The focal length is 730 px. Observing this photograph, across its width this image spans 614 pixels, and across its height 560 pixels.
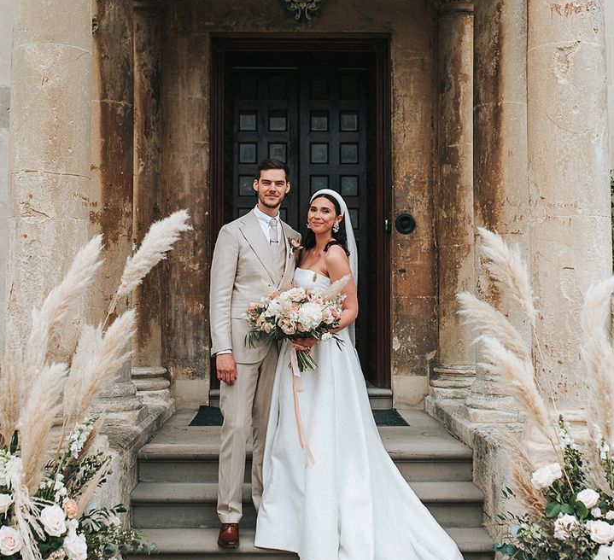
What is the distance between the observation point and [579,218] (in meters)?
4.51

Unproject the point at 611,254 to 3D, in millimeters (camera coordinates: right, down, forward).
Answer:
(1906, -158, 4580)

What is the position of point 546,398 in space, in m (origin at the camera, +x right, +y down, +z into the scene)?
(1.48, 0.73, 4.53)

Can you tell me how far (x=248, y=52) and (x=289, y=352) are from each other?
4.53 m

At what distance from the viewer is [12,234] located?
14.5ft

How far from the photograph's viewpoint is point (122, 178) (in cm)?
600

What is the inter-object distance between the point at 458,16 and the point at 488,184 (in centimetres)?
253

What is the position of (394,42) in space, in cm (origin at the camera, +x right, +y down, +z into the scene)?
(91, -247, 759)

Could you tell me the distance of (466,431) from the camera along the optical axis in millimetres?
5440

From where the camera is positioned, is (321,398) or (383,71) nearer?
(321,398)

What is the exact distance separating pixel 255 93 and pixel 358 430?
15.5 ft

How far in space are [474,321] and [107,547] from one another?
1955 mm

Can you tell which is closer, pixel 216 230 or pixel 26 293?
pixel 26 293

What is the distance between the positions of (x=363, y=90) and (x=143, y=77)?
2405 millimetres

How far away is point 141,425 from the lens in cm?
552

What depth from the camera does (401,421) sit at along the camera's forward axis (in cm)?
665

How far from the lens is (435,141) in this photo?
7545 millimetres

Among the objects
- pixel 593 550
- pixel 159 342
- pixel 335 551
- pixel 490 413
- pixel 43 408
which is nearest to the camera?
pixel 43 408

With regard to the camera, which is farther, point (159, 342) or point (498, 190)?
point (159, 342)

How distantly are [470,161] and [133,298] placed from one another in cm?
358

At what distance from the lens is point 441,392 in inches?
278

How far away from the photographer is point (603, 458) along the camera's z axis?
10.0ft

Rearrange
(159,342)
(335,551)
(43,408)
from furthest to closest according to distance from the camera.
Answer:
1. (159,342)
2. (335,551)
3. (43,408)
